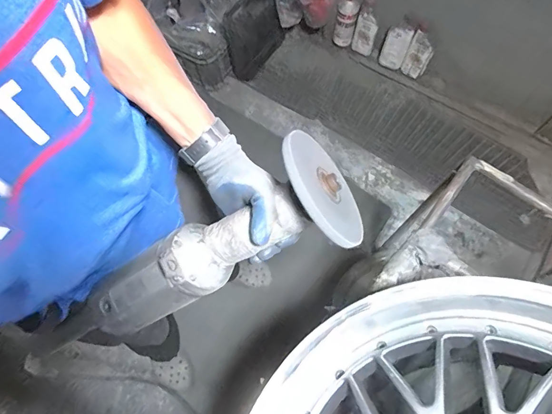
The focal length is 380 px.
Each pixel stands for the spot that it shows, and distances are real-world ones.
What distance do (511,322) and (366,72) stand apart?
1.27 m

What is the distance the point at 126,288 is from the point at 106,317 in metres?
0.06

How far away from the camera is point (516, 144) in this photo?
1.41 m

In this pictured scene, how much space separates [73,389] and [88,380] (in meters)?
0.04

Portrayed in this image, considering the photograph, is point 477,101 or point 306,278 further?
point 477,101

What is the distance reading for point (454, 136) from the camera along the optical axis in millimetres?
1318

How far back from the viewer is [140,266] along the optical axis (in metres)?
0.49

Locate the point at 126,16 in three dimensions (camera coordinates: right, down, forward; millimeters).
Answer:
(-149, -190, 382)

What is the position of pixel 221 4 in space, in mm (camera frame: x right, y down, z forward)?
(-199, -749, 1409)

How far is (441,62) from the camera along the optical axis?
1413 millimetres

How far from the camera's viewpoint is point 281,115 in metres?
1.49

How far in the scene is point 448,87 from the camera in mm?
1455

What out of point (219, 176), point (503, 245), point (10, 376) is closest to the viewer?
point (219, 176)

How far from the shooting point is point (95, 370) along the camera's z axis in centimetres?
113.4

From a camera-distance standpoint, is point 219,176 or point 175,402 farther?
point 175,402

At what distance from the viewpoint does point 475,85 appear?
1403mm

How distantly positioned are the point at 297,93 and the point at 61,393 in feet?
4.14

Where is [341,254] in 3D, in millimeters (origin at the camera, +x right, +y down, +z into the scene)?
(216, 156, 1234)

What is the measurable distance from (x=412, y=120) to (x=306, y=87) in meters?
0.43

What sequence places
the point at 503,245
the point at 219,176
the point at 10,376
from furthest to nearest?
the point at 503,245 → the point at 10,376 → the point at 219,176

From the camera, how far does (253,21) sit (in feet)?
4.62

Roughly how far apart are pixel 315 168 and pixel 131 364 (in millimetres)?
1011

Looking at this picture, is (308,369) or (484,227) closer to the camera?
(308,369)
